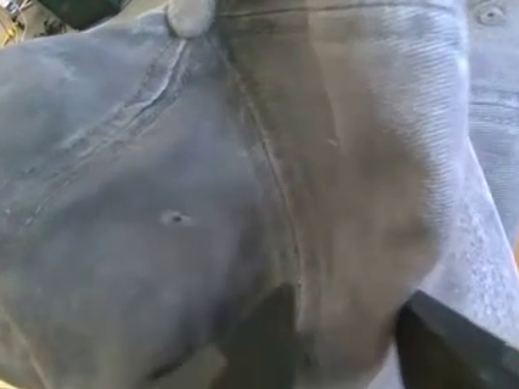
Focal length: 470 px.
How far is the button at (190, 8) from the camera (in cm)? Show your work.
Actual size: about 1.0 cm
Opposite edges: (167, 8), (215, 8)
Size in pixels = 215 - 167 = 48 px
Depth = focal length * actual size / size in pixels = 470 * 1.0 / 48 = 9.8 cm
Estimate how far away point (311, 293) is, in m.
0.101
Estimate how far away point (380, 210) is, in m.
0.094
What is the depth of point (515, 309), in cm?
11.5
